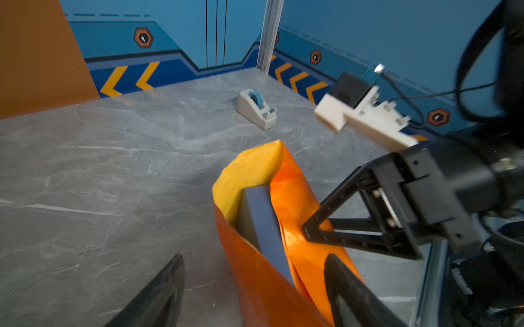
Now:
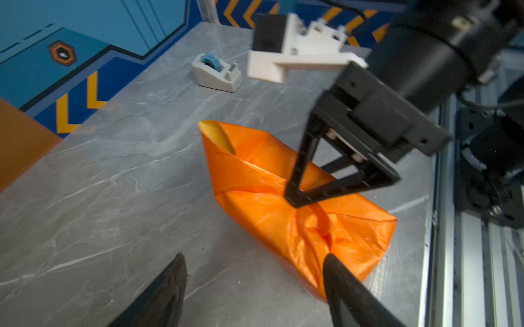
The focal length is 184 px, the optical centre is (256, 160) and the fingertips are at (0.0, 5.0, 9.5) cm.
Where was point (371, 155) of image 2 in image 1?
[406, 226]
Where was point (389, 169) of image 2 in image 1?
[415, 245]
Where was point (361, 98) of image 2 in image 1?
[417, 176]
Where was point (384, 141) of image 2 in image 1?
[423, 219]
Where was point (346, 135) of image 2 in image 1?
[391, 199]
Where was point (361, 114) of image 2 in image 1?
[413, 188]
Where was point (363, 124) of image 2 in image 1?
[411, 197]
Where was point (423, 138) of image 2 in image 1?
[458, 233]
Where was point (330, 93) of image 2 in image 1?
[391, 160]
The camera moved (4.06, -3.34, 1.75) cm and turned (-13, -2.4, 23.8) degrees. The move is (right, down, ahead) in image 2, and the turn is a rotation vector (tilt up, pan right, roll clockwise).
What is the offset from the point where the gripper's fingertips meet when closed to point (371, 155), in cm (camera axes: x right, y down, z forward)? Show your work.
Match in image 1: (406, 226)
Lens distortion: small, but non-square pixels can throw off triangulation
Depth ≈ 10.6 cm
Right of the camera = (x − centre x) × depth / focal length = (371 − 256) × 10.6 / 184 = 6.6 cm
Down from the camera = (y − centre y) × depth / focal length = (155 − 160) × 10.6 / 184 = -0.3 cm
Offset = (right, down, depth) − fingertips = (6.6, -0.3, 10.6) − (0.0, 5.0, 9.5) = (6.6, -5.3, 1.1) cm
Would the fingertips close on that exact spot? no
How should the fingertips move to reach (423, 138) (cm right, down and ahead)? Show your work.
Match in image 1: (458, 233)
Lens distortion: small, but non-square pixels can throw off triangulation
Depth ≈ 9.3 cm
Right of the camera = (x − centre x) × depth / focal length = (423 − 256) × 9.3 / 184 = 8.4 cm
Down from the camera = (y − centre y) × depth / focal length = (138 − 160) × 9.3 / 184 = -1.1 cm
Offset = (right, down, depth) − fingertips = (8.4, -1.1, 9.3) − (0.0, 5.0, 9.5) = (8.4, -6.1, -0.2) cm
Would the fingertips close on that exact spot? no
